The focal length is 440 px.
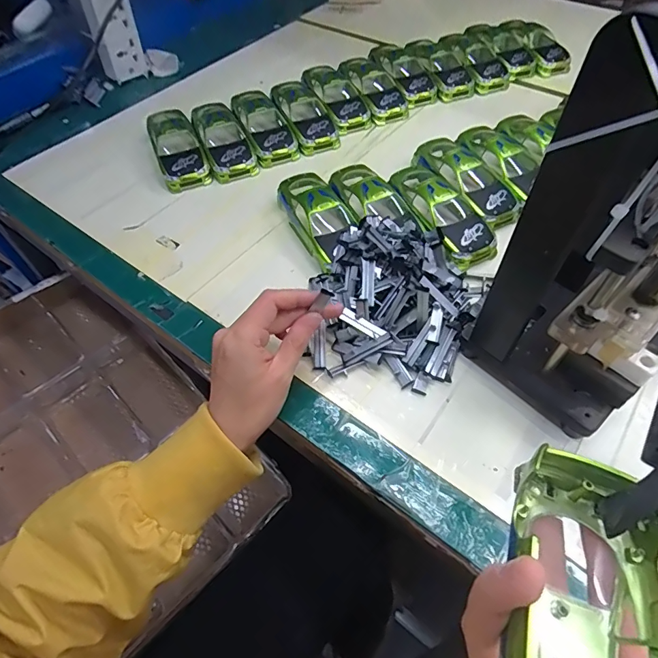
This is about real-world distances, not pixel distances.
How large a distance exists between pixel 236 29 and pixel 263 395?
727 millimetres

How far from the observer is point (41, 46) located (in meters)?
0.564

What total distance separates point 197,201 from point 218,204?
0.026 meters

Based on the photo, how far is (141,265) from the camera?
41.9cm

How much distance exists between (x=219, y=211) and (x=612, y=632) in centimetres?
44.1

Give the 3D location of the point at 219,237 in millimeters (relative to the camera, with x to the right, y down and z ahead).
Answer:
(-109, -91, 436)

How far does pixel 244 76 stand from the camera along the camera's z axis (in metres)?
0.655

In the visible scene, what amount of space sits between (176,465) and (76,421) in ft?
1.225

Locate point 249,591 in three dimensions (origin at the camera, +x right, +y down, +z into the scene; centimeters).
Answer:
(-9.6, 31.7, 53.0)

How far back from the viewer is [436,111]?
1.852 ft

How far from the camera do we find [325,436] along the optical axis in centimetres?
31.5

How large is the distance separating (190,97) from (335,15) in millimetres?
322

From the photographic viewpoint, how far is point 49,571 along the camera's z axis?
26.5 centimetres

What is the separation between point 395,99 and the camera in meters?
0.541

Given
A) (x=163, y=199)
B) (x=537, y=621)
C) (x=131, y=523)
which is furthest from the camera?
(x=163, y=199)

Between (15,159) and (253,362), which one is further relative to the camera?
(15,159)

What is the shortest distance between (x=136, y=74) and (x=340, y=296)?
50.6cm

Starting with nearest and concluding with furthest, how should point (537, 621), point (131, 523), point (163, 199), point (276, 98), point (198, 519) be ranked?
point (537, 621) < point (131, 523) < point (198, 519) < point (163, 199) < point (276, 98)

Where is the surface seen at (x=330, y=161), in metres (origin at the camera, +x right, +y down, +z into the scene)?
(0.002, -0.194, 0.507)

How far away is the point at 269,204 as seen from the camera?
0.457 metres

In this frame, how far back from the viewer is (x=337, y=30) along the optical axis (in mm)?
738

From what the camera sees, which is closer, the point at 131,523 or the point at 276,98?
the point at 131,523

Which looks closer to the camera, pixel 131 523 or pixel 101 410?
pixel 131 523
